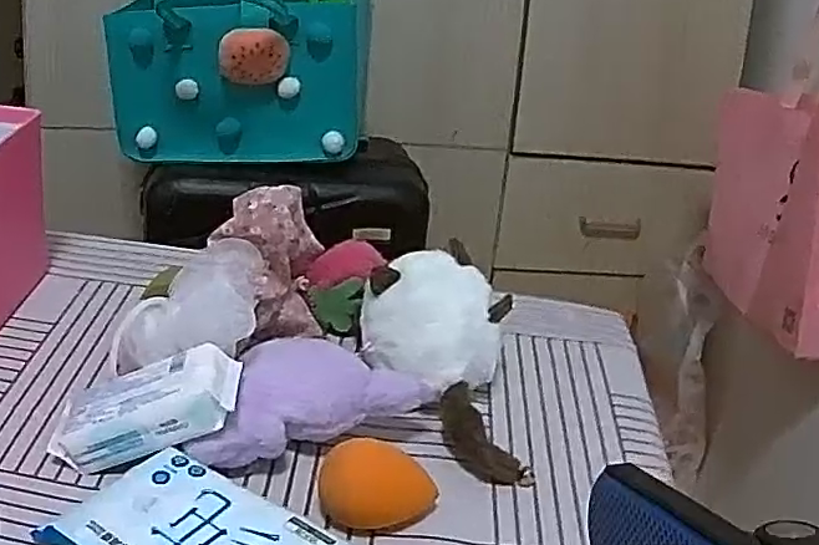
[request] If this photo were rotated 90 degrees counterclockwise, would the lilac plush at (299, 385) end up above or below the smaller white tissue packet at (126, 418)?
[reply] above
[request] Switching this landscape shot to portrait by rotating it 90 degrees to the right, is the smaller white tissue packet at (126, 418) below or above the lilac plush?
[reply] above
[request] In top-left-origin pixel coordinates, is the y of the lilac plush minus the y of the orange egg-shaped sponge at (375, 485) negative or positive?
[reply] negative
